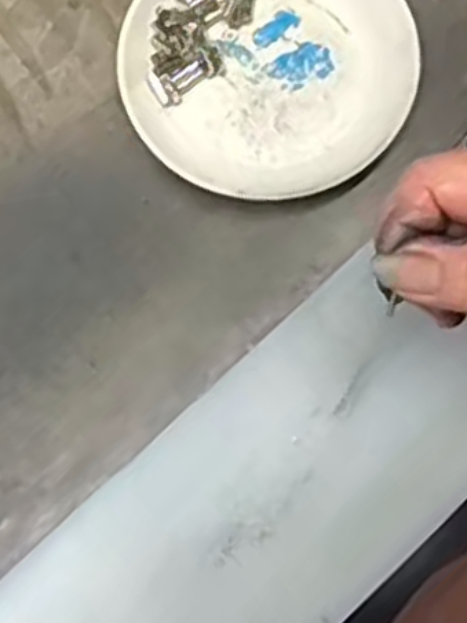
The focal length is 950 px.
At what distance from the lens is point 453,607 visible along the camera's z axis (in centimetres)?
40.2

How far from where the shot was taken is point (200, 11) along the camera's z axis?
0.395 m

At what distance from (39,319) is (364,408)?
0.430 ft

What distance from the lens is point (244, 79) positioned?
1.290ft

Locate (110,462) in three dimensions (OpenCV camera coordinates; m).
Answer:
(-0.046, 0.057, 0.362)

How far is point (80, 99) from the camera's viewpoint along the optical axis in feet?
1.302

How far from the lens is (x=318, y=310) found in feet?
1.211

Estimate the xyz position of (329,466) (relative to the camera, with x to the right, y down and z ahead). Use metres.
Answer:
(0.036, 0.057, 0.353)

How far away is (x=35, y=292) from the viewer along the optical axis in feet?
1.234

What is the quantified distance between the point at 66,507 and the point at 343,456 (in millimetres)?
105

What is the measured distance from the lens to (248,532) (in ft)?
1.143

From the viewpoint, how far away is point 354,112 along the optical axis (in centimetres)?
38.7

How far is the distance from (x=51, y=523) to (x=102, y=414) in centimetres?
4.4

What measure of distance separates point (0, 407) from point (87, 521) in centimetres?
5.7

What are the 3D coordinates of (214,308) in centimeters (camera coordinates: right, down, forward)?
(-0.8, -0.2, 37.5)

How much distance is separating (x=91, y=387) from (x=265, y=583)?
0.321 feet

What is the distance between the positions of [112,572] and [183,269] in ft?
0.387

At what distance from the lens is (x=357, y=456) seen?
35.3cm
